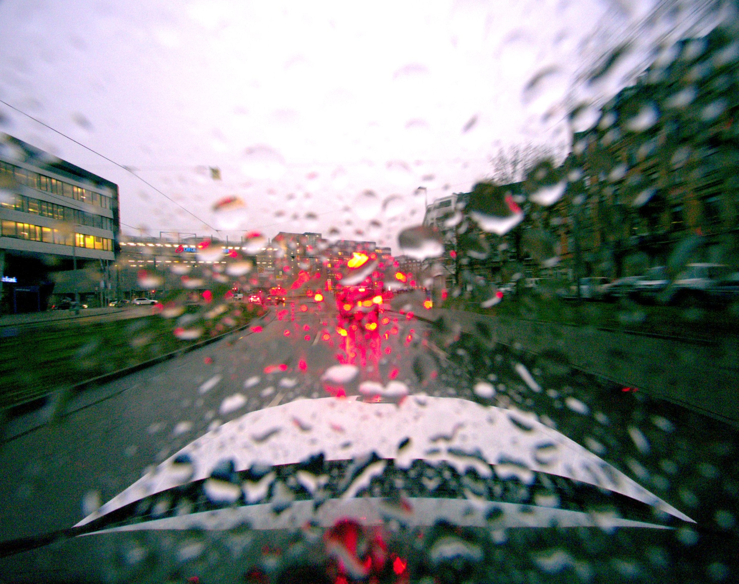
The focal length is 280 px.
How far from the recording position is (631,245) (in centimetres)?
2763

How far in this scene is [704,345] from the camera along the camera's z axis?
5372mm

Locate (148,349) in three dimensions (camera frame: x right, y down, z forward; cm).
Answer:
(-594, 153, 727)

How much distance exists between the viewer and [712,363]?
14.2 ft

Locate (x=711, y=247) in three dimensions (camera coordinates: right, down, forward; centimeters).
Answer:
(2545, -319, 2087)

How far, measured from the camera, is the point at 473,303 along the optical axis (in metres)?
21.1

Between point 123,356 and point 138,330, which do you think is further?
point 138,330

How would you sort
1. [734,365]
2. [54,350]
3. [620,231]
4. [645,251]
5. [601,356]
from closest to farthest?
[734,365], [601,356], [54,350], [645,251], [620,231]

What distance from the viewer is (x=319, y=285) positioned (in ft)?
155

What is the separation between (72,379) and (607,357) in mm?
9685

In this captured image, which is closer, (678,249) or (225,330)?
(225,330)

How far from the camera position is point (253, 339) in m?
9.53

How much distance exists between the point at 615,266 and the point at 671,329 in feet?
98.3

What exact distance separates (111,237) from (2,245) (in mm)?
14087

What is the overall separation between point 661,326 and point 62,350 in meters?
16.2

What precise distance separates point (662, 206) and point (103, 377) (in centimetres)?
3655

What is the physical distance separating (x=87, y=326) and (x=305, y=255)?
19038 millimetres

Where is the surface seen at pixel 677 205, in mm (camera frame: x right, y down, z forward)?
(25256, -6995, 23050)

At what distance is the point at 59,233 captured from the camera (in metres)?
41.3

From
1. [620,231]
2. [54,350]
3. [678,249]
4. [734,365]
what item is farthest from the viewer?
[620,231]

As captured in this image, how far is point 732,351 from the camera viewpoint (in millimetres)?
4846

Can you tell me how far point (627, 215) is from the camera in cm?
2789

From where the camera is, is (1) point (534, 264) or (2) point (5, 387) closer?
(2) point (5, 387)
